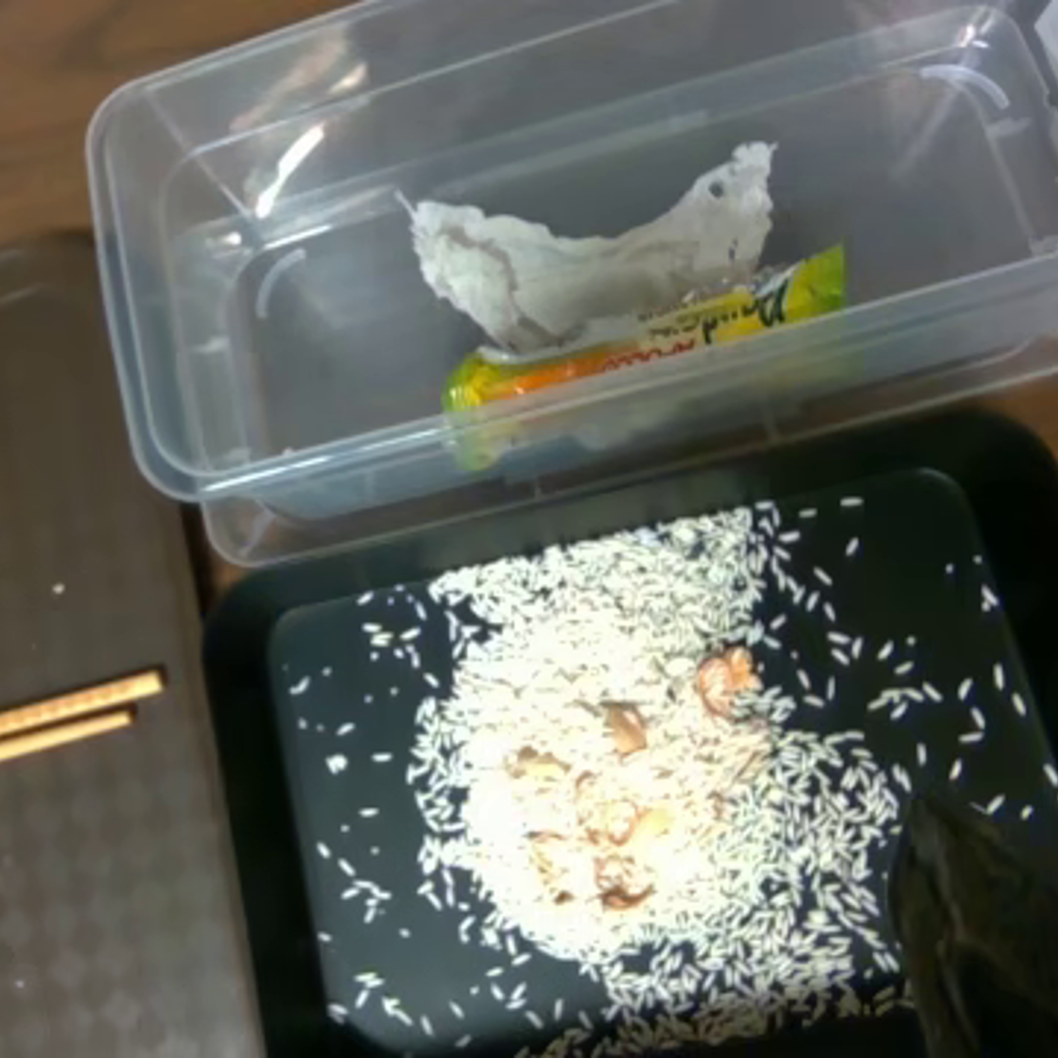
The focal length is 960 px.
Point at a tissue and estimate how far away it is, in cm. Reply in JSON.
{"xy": [580, 251], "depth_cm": 33.5}
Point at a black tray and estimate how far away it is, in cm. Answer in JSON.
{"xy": [1006, 589], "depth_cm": 30.7}
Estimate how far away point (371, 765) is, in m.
0.335
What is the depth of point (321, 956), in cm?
32.6
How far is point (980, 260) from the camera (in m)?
0.331
